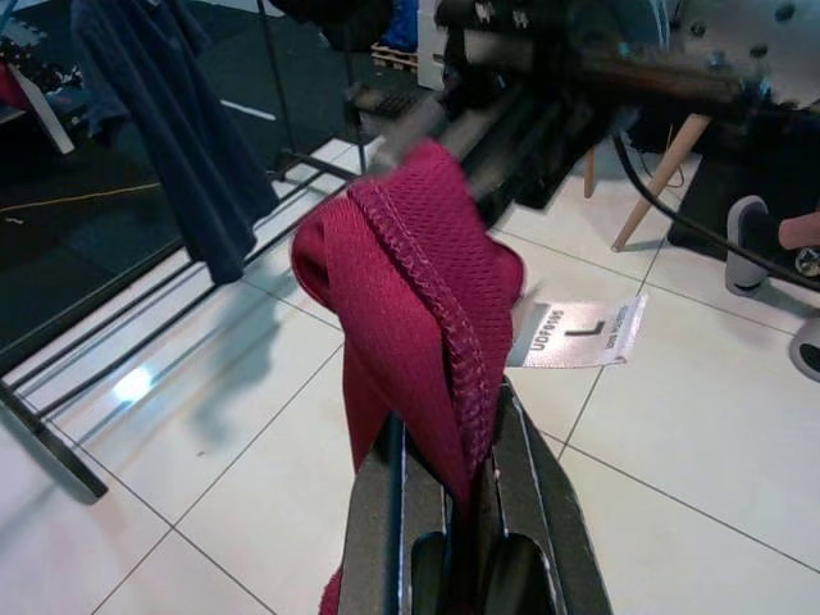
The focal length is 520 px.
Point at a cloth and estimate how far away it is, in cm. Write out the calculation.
Location: (397, 255)
Endpoints: (380, 178), (473, 477)
Size in pixels = sqrt((473 - 380)**2 + (477 - 178)**2) = 313 px
Actual size ~ 5.1 cm
Distance from the camera = focal length * actual size / size in pixels = 520 * 5.1 / 313 = 8.5 cm
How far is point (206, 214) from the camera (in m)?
1.00
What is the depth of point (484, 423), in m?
0.08
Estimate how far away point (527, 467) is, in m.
0.07
